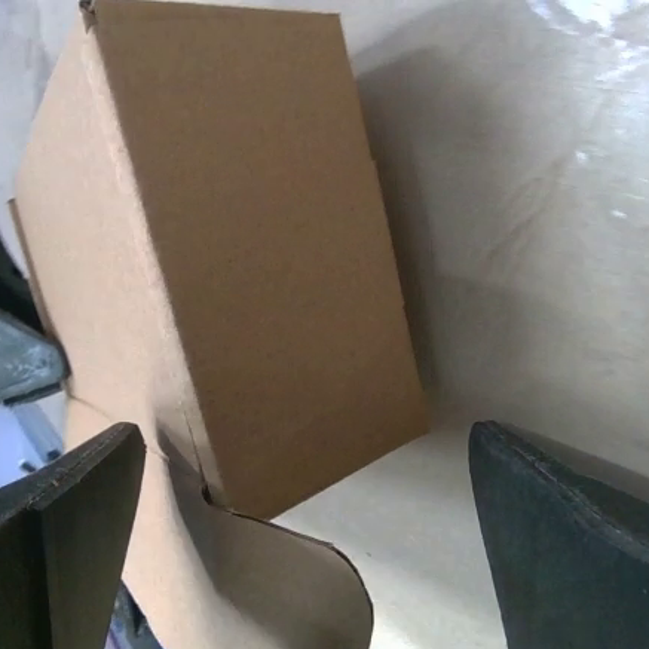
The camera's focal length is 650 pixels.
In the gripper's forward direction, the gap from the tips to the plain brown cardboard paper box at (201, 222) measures 1.1 centimetres.
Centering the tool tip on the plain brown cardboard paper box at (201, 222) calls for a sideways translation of 1.8 centimetres left.
